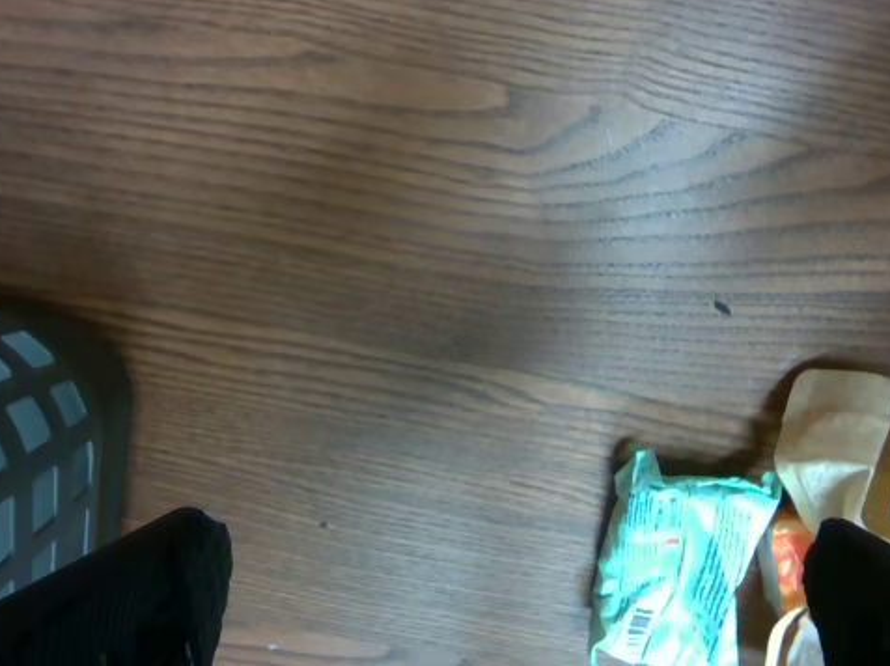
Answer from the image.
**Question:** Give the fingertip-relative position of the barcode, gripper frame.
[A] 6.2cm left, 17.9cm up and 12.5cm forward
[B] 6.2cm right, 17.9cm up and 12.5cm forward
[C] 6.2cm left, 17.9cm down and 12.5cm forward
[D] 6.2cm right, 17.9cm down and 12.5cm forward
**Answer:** [D]

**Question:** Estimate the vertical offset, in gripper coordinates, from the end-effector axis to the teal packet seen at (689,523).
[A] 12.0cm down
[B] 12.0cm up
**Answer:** [A]

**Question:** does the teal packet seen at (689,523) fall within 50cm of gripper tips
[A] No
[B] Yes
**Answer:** [B]

